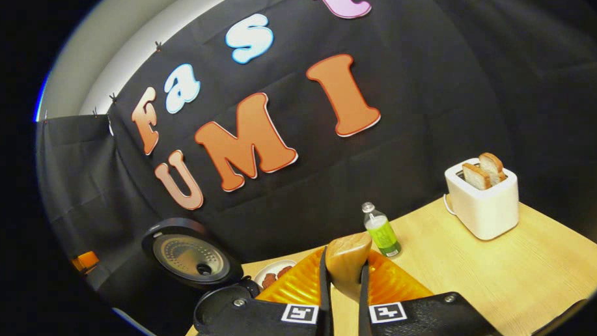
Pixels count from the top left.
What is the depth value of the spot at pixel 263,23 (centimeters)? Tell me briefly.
The spot at pixel 263,23 sits 63 cm from the camera.

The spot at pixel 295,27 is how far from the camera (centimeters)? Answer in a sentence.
The estimated depth of the spot at pixel 295,27 from the camera is 61 cm.

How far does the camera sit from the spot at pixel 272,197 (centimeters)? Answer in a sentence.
Looking through the camera, the spot at pixel 272,197 is about 81 cm away.

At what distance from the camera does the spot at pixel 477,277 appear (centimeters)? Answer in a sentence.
From where the picture was taken, the spot at pixel 477,277 is about 24 cm away.

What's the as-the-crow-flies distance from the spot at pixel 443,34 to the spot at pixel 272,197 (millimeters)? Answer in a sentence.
A string stretched from the spot at pixel 443,34 to the spot at pixel 272,197 would measure 986 mm.

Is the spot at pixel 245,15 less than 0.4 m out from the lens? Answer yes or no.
No

